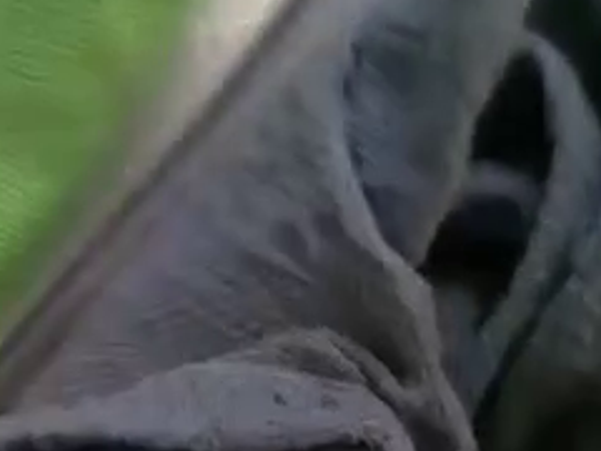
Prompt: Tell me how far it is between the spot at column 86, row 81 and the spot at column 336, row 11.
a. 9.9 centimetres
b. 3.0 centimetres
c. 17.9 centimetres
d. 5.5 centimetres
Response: d

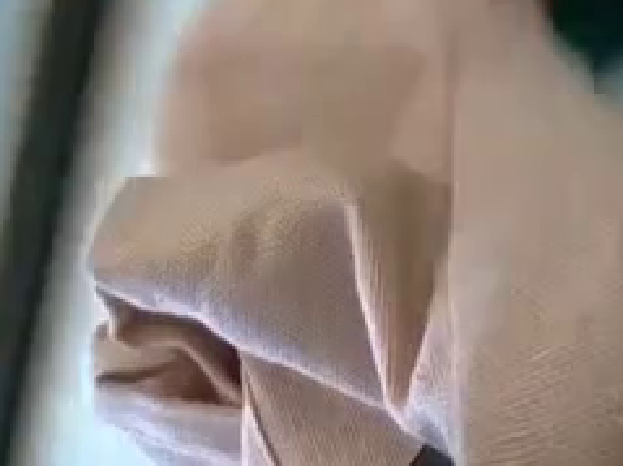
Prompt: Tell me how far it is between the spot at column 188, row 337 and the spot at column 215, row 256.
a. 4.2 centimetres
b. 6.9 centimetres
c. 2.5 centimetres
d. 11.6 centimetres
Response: c

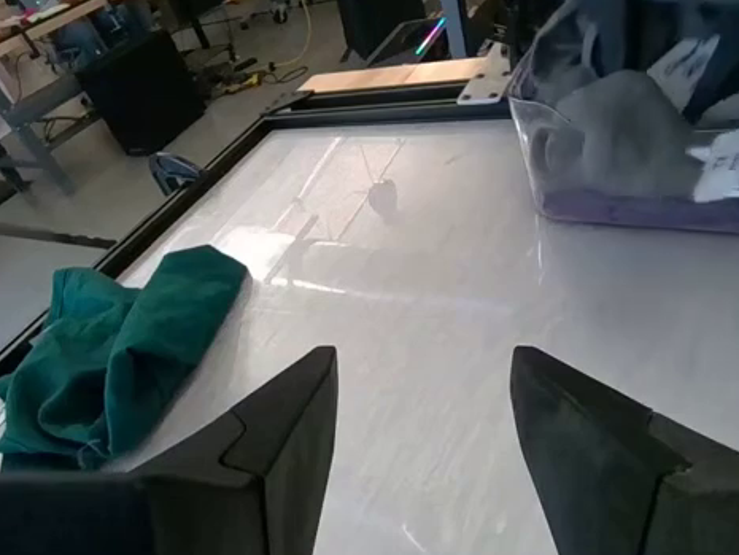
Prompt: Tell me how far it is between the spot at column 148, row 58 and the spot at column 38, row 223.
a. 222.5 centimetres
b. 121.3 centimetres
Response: b

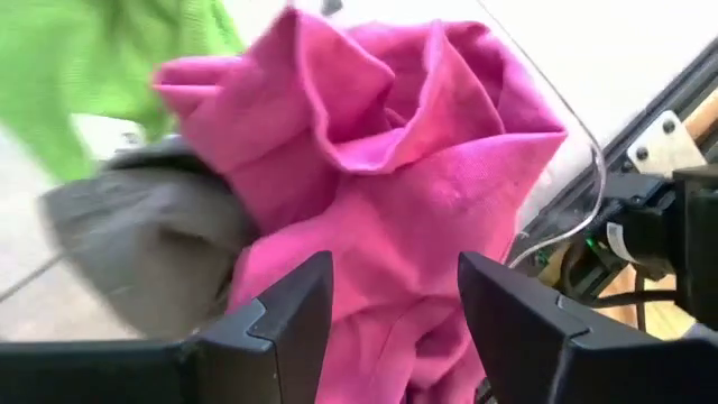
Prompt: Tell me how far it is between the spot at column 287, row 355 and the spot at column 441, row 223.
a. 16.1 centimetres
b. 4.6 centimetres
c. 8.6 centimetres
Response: c

